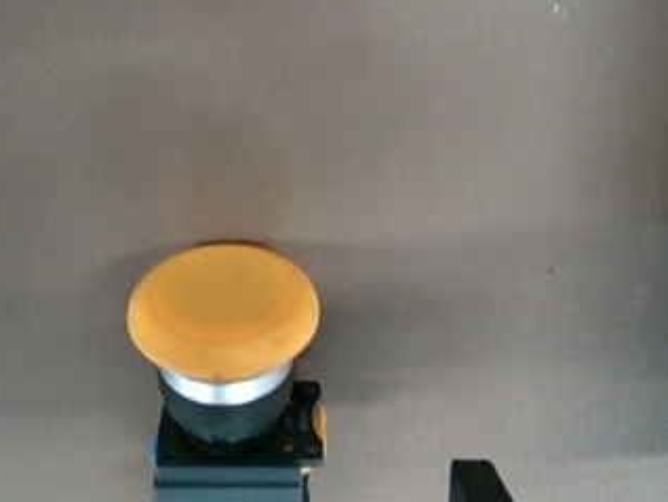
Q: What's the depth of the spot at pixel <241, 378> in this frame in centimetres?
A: About 16 cm
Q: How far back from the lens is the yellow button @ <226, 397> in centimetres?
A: About 16 cm
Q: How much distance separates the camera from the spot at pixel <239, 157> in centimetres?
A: About 17 cm
